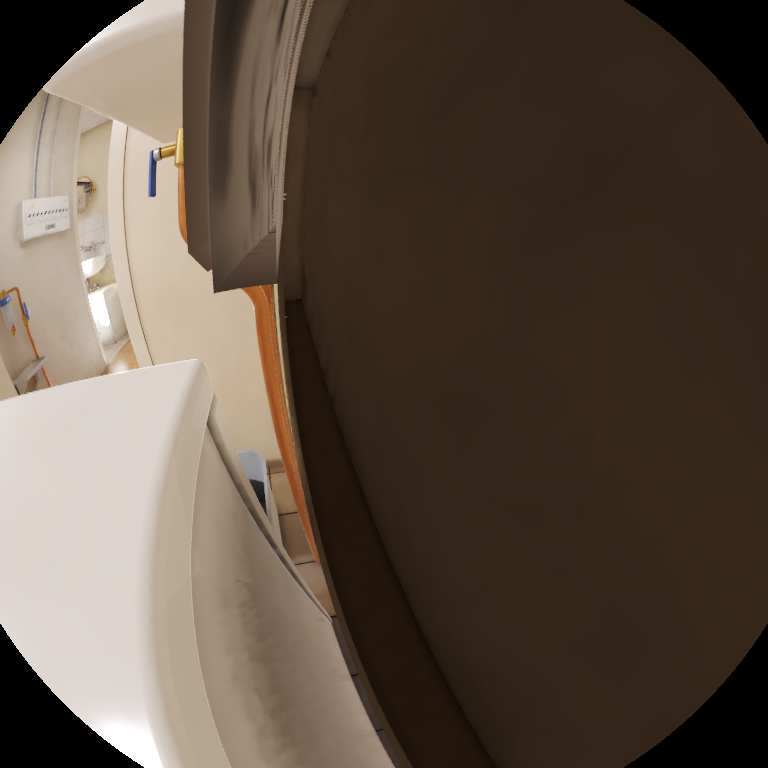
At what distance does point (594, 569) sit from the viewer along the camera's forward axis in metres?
0.15

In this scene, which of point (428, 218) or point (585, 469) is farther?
point (428, 218)

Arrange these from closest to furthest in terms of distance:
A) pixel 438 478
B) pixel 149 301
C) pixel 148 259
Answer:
pixel 438 478 < pixel 148 259 < pixel 149 301

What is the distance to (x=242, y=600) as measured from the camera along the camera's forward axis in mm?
80

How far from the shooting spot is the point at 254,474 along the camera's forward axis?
0.81 meters

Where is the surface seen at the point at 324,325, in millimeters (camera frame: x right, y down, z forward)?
(-309, -304, 1371)

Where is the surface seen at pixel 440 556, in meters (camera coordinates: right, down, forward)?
(0.105, 0.320, 0.429)

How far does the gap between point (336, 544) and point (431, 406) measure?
26.56 inches

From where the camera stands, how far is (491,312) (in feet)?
0.86

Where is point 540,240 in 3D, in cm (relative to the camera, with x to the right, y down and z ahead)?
(13.3, -12.2, 18.3)

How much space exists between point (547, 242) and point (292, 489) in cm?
53.5

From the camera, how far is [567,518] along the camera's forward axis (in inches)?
7.27

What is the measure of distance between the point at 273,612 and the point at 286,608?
50mm

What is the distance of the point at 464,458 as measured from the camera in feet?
1.12

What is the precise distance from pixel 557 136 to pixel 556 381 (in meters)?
0.21

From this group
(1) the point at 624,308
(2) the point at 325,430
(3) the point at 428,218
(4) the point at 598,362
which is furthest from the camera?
(2) the point at 325,430

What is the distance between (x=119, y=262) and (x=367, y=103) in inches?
30.81

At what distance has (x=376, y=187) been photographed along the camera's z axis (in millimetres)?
491

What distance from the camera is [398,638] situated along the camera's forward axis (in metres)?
0.54

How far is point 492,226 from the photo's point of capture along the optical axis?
231mm

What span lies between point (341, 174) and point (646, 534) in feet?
3.66

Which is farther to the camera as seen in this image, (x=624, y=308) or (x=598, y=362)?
(x=598, y=362)

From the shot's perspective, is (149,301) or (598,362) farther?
(149,301)
